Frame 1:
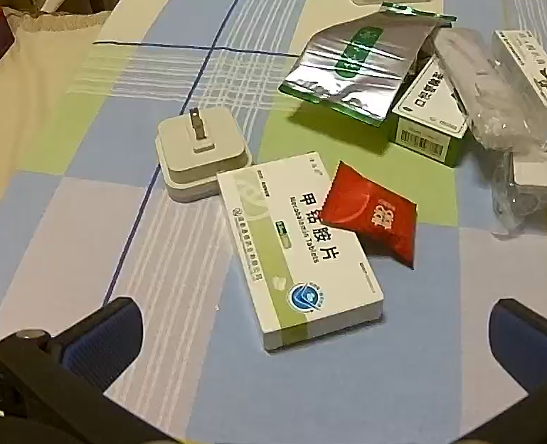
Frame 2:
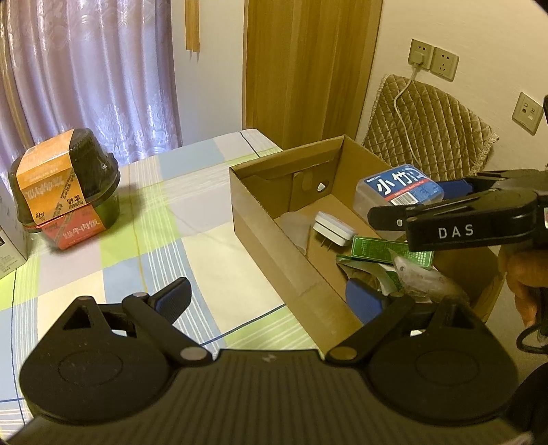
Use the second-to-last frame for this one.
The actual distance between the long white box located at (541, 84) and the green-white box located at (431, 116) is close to 11.7 centimeters.
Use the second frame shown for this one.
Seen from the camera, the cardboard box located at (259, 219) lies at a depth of 28.2 centimeters.
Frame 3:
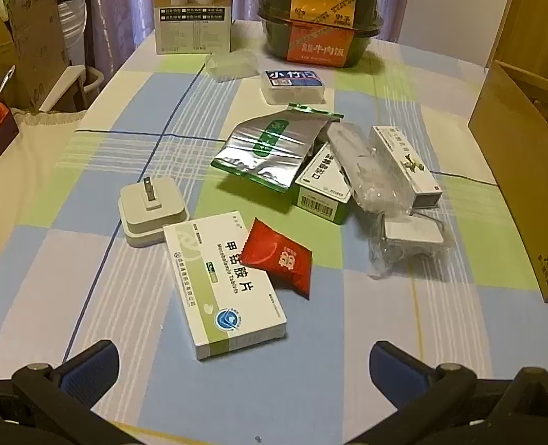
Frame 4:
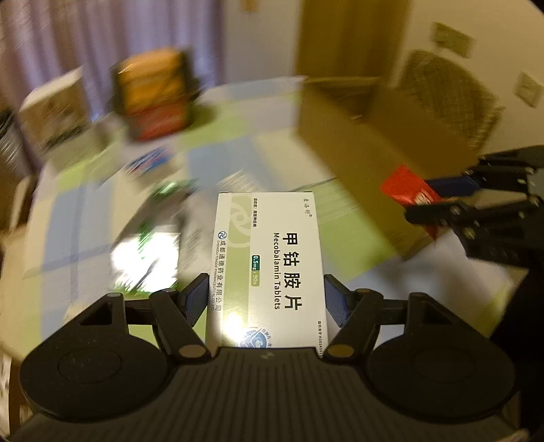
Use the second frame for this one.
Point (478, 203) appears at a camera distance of 10.8 centimeters.
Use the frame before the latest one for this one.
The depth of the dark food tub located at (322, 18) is 54.2 centimeters.
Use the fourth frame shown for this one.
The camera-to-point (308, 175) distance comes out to 44.0 centimeters.
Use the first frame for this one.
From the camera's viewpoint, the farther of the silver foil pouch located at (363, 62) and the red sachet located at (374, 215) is the silver foil pouch.
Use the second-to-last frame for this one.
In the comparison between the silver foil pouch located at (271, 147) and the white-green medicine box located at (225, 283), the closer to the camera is the white-green medicine box.
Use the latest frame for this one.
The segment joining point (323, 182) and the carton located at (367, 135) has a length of 13.3 centimeters.
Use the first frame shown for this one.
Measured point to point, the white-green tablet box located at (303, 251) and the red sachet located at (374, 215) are 4.8 centimeters apart.
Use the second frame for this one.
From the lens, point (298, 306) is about 28.4 centimeters away.
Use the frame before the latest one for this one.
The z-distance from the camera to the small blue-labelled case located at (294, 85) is 51.5 centimeters.
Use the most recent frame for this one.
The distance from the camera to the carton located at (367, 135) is 31.4 centimeters.
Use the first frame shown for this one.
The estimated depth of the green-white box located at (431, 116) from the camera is 36.9 centimeters.
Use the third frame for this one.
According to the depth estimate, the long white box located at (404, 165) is 42.5 centimeters from the camera.
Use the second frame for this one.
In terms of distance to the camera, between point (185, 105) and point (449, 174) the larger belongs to point (185, 105).
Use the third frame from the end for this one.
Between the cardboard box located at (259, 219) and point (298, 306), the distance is 11.2 centimeters.
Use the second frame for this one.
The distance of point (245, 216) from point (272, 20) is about 49.7 centimeters.
